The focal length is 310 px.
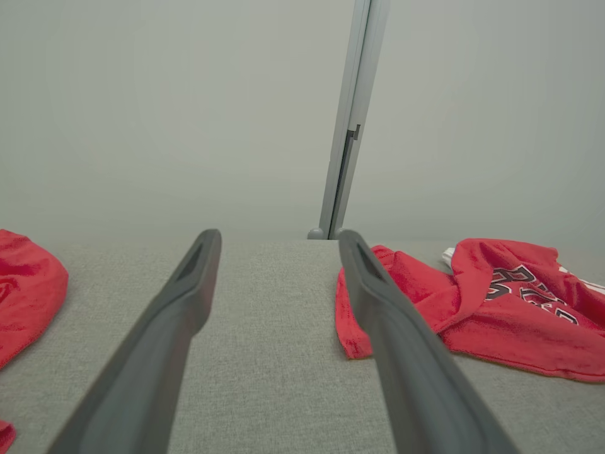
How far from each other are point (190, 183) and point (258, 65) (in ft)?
0.97

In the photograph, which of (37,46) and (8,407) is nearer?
(8,407)

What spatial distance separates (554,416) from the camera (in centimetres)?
24.8

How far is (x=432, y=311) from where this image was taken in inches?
11.46

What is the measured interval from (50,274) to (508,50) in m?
0.92

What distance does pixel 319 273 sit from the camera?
0.39 meters

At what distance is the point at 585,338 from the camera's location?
286 millimetres

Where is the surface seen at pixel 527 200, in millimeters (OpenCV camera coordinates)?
(623, -75, 863)

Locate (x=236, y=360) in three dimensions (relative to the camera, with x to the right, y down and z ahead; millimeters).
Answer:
(-56, 113, 260)

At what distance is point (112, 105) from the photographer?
1.951ft

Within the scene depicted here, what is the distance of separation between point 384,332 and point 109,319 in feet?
0.98

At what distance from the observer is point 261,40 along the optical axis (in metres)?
0.59

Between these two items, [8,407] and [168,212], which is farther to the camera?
[168,212]

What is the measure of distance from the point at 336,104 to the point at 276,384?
0.58 m

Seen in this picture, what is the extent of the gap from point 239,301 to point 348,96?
0.53 meters

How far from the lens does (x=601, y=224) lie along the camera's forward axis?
0.94m

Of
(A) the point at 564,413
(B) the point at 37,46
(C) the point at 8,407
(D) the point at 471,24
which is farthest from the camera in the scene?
(D) the point at 471,24

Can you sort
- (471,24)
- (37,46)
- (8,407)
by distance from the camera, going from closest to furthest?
(8,407)
(37,46)
(471,24)

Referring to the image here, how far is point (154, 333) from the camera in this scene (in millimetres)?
66

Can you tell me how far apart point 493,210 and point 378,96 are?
0.47 m

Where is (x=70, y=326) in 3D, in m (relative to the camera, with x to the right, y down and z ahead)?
(-0.213, 0.092, 0.271)

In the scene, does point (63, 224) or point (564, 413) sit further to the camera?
point (63, 224)

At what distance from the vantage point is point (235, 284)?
35.2 centimetres
